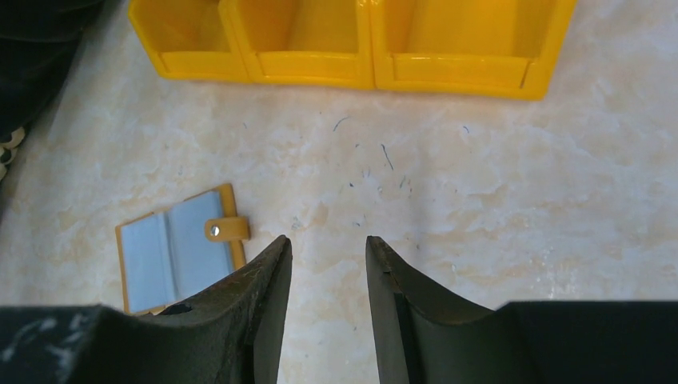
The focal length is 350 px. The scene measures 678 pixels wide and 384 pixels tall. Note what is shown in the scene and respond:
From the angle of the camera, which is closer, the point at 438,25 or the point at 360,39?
the point at 360,39

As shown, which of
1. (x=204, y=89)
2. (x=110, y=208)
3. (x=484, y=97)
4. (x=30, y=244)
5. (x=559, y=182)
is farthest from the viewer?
(x=30, y=244)

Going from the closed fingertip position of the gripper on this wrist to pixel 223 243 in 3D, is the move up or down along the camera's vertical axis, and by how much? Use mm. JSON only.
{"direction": "down", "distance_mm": 27}

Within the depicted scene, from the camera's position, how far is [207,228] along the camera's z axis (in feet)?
1.056

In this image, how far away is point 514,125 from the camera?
261mm

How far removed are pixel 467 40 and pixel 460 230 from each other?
0.508 feet

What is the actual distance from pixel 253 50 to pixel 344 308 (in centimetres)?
23.2

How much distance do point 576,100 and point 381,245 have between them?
215 millimetres

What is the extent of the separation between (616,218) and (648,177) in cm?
3.3

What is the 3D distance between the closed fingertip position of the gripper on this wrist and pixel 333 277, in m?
0.155

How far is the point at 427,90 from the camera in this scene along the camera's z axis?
0.854 feet

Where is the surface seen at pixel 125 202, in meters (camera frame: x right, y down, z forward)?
(-0.249, 0.010, 0.398)

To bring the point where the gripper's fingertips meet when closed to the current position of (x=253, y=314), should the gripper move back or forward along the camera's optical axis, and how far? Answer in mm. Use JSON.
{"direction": "back", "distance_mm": 73}

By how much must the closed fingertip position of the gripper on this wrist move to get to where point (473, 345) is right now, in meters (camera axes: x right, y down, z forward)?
(0.022, 0.000, -0.104)

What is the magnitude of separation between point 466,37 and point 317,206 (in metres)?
0.189

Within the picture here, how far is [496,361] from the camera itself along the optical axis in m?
0.040

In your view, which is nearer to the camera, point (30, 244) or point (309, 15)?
point (309, 15)

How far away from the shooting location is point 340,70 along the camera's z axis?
27.9 centimetres

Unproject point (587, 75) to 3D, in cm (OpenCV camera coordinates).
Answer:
(18.1, -8.6, 24.9)

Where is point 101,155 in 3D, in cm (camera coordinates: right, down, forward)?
(-29.4, -4.8, 42.4)

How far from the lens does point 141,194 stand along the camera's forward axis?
391 millimetres

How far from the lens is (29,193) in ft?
1.527

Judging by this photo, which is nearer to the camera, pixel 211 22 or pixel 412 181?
pixel 412 181

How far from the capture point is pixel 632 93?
0.778 ft

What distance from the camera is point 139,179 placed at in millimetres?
395

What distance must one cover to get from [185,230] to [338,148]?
177 millimetres

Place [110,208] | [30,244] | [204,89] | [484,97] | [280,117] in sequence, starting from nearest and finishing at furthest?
[484,97]
[280,117]
[204,89]
[110,208]
[30,244]
